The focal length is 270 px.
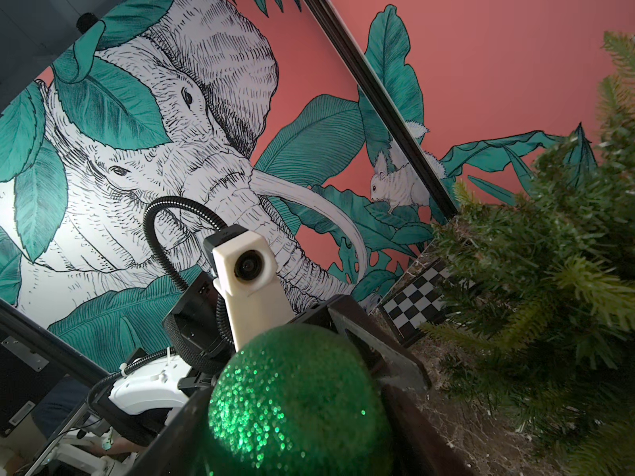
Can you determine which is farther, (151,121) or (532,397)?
(151,121)

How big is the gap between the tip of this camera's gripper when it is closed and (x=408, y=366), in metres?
0.070

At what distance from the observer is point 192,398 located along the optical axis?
7.9 cm

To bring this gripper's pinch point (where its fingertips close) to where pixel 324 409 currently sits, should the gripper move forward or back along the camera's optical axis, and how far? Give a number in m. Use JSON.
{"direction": "back", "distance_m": 0.026}

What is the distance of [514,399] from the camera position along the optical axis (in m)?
0.230

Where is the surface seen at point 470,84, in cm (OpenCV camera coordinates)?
(31.0, -29.3, 58.6)

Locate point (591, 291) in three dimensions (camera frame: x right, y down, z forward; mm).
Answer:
(132, 24, 142)

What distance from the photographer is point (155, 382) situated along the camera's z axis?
12.33 inches

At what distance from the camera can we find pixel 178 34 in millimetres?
585

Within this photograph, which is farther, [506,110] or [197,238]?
[197,238]

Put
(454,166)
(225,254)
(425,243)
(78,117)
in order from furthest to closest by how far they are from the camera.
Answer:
(425,243)
(454,166)
(78,117)
(225,254)

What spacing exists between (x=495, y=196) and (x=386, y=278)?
1.160 feet

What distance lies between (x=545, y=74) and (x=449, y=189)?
0.375 meters

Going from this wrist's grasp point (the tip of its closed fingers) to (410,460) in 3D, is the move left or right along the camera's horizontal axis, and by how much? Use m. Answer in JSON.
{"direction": "right", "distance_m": 0.030}

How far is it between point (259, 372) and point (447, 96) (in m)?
0.723

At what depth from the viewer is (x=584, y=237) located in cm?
15.5

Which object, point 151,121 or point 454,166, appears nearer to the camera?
point 151,121

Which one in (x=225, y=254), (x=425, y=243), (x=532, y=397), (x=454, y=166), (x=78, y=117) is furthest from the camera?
(x=425, y=243)

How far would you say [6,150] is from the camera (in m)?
0.492

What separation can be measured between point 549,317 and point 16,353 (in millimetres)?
974

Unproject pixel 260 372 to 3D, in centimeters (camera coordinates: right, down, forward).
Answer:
(-1.6, 3.4, 7.1)

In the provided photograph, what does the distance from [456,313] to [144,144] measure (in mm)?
675

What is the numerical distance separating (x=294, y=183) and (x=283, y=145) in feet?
0.314

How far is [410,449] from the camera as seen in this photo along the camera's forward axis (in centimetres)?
6.7

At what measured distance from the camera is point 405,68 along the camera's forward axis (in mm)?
666

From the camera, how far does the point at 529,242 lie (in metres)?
0.187

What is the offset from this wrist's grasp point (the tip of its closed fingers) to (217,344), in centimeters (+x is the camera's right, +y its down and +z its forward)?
(-7.9, 3.2, 12.7)
